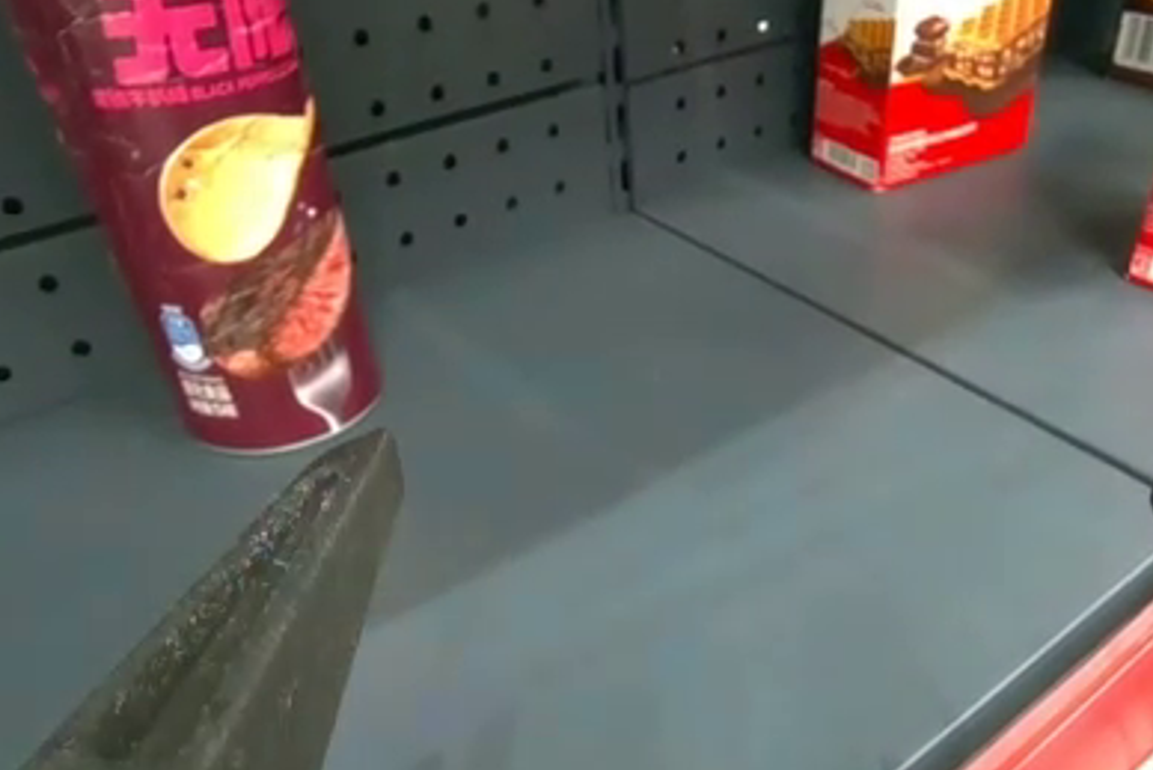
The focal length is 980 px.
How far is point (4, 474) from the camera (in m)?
0.296
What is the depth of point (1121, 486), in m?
0.298
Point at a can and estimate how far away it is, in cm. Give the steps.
Pixel: (161, 52)
Edges: (106, 223), (324, 166)
Apparent size = √((324 - 106)² + (223 - 166)²) = 225 px
Actual size ≈ 5.9 cm
Distance = focal length × actual size / apparent size = 980 × 5.9 / 225 = 25.7 cm
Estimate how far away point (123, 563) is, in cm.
26.9
